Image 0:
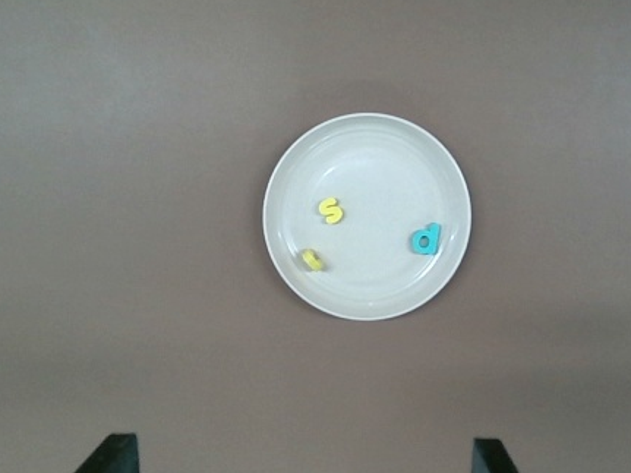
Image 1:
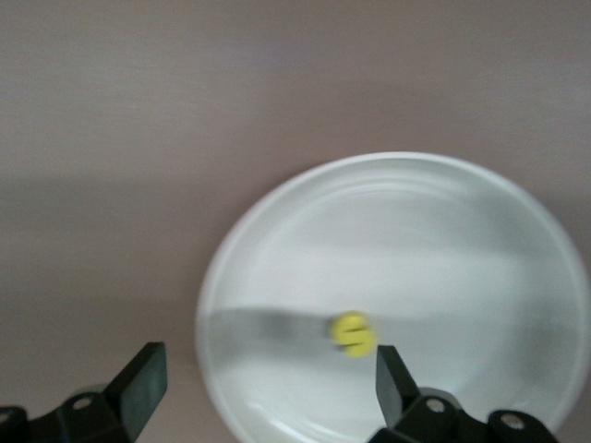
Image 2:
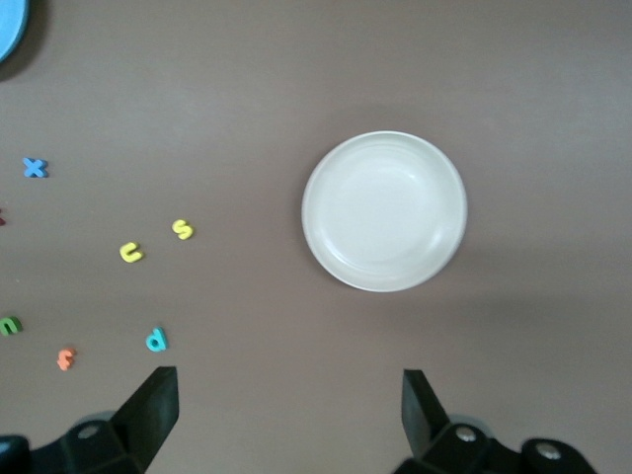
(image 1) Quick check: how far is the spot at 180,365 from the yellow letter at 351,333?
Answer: 10.9 centimeters
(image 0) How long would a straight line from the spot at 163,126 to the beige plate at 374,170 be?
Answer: 21.2 centimeters
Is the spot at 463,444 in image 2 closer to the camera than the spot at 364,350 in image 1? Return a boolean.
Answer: true
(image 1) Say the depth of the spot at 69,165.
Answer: 20.2 centimeters
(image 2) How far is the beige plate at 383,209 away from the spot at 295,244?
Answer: 12.2 centimeters
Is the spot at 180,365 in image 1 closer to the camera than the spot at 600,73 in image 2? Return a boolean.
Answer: true
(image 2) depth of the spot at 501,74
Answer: 45.7 centimeters
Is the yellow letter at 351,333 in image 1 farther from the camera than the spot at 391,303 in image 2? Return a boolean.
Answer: false
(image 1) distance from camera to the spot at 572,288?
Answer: 17.8 centimeters
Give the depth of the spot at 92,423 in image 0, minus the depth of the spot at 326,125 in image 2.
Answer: 13.4 centimeters
